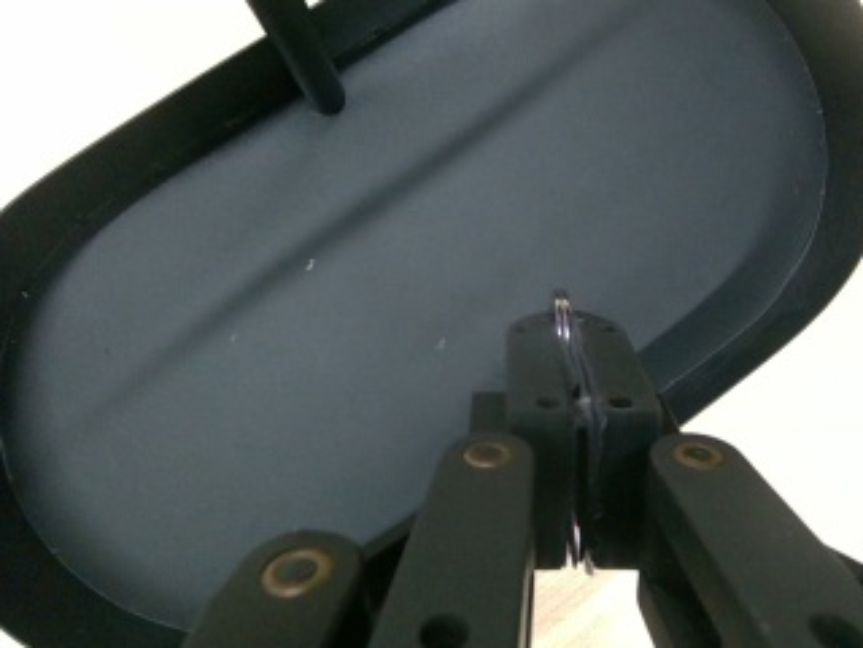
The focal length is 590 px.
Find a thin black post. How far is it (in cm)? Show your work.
Pixel: (298, 55)
Edge pixels: (285, 61), (322, 39)
Size in the image = √((322 - 285)² + (61 - 39)²) = 43 px
Physical size ≈ 1.2 cm
Depth = focal length × physical size / size in the image = 590 × 1.2 / 43 = 16.5 cm
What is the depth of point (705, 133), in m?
0.202
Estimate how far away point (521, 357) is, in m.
0.101
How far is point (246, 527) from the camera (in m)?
0.183
